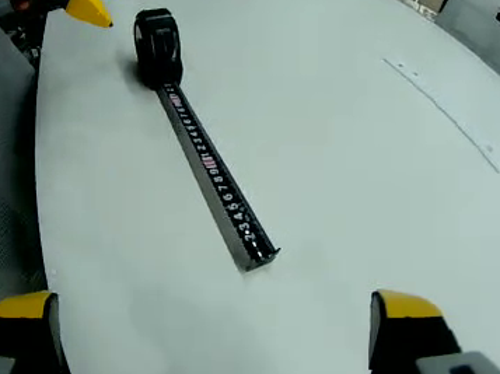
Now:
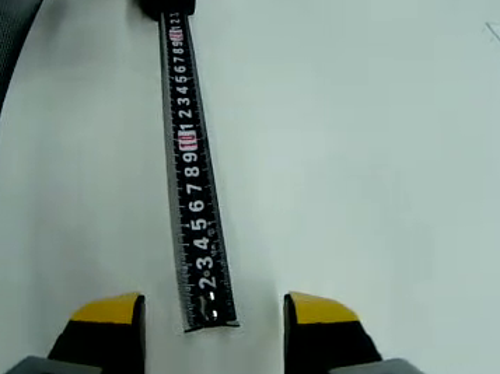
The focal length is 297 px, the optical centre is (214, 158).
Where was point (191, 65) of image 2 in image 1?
[193, 117]
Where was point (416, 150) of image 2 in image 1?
[346, 151]
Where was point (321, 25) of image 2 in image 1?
[267, 86]
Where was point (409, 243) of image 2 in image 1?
[357, 201]
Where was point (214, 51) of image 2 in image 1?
[203, 110]
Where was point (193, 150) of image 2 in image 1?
[217, 173]
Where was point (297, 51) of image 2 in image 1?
[256, 105]
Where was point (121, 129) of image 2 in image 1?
[154, 166]
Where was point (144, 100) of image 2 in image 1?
[165, 145]
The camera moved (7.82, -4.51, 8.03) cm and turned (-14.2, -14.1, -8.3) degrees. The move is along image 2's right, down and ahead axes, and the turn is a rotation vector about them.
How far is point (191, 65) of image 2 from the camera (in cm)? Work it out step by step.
Match in image 1: (193, 117)
Lens distortion: small
With the camera's turn undone = (193, 117) rotated by (14.2, 14.1, 8.3) degrees = (280, 39)
Disparity in x = 280 − 191 = 89 px
Pixels from centre = 280 − 214 = 66 px
Depth = (focal length × move right − pixels from centre × move ahead) ÷ disparity = (297 × 7.82 − 66 × 8.03) ÷ 89 = (2322.54 − 529.98) ÷ 89 = 1792.56 ÷ 89 = 20.1 cm
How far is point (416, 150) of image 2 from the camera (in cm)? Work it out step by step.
Match in image 1: (346, 151)
Lens distortion: too large to triangulate
Depth by eye ≈ 16.8 cm
